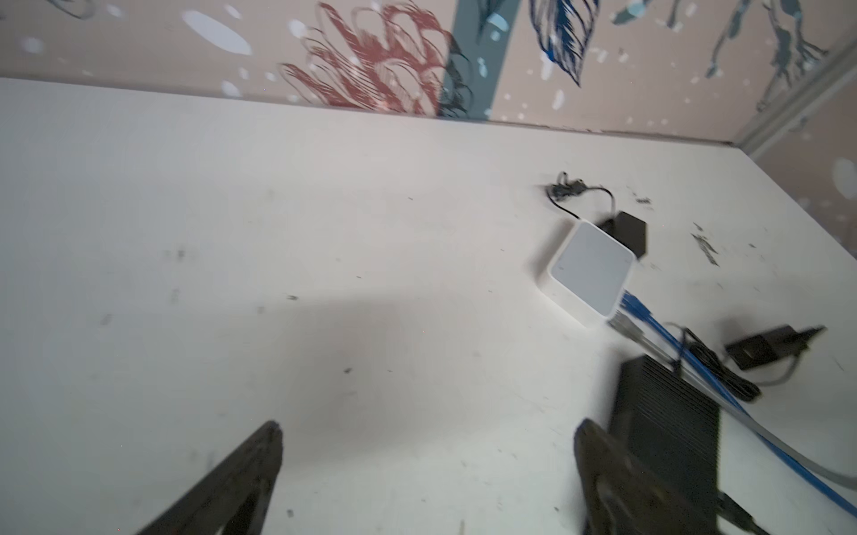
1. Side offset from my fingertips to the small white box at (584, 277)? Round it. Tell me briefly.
Probably 16 cm right.
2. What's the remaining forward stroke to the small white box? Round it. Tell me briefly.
The small white box: 19 cm.
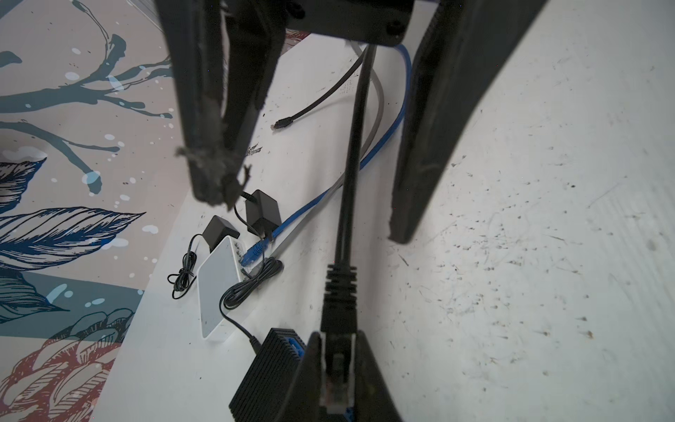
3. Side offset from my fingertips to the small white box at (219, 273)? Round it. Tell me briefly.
Probably 14 cm left.
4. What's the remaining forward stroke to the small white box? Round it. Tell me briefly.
The small white box: 16 cm.
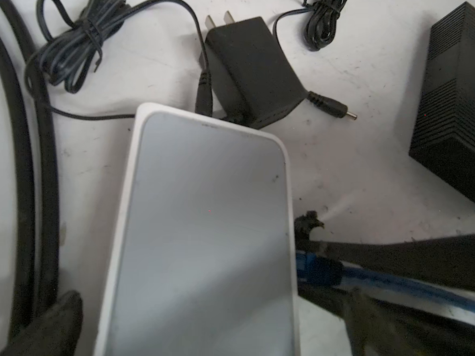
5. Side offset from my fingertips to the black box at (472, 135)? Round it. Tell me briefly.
Probably 16 cm right.
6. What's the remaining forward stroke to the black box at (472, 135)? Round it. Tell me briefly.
The black box at (472, 135): 8 cm.
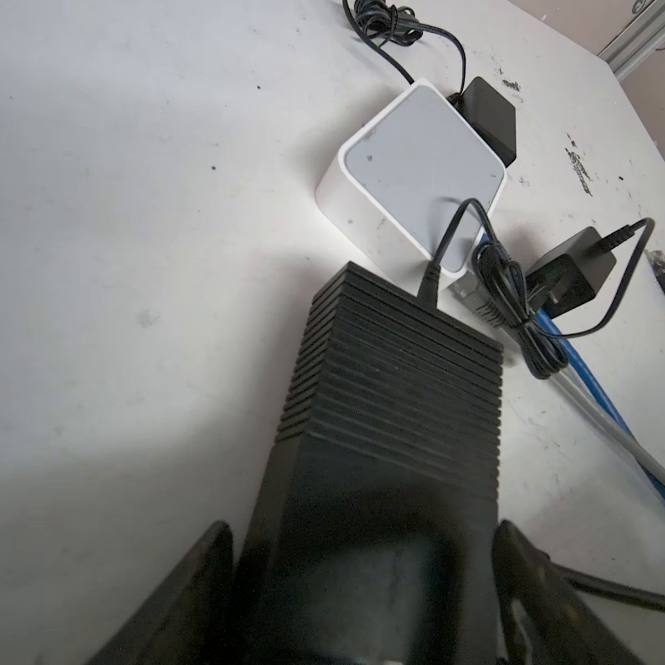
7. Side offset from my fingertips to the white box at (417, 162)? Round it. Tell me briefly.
Probably 3 cm right.
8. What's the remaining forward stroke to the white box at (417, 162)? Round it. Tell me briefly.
The white box at (417, 162): 11 cm.
